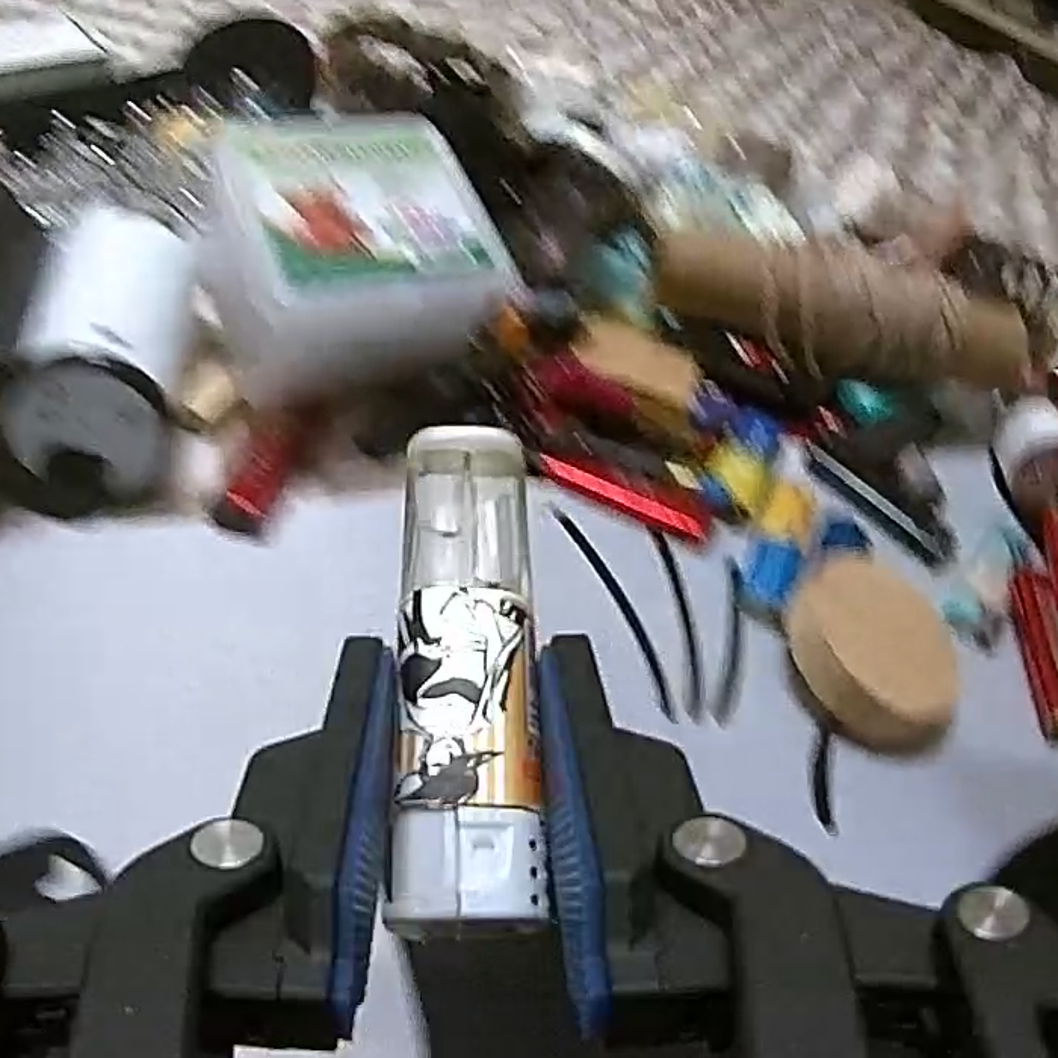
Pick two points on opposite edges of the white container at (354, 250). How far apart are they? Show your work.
Actual size ≈ 10.4 cm
Opposite edges: (312, 120), (389, 376)
Apparent size = √((389 - 312)² + (376 - 120)²) = 267 px
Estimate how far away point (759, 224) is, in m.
0.489
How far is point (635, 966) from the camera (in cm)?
6.7
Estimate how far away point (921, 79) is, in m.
1.062
